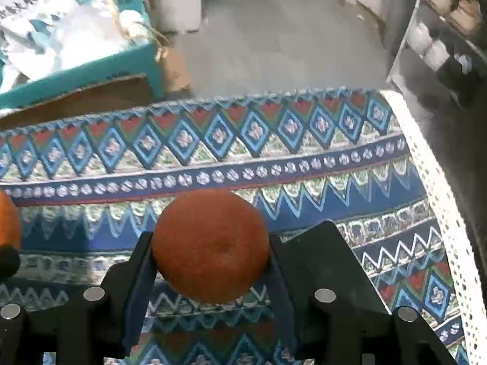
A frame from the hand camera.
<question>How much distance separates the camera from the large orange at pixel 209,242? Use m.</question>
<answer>0.092 metres.</answer>
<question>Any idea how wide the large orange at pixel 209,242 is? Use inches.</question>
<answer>Somewhere near 1.7 inches.</answer>
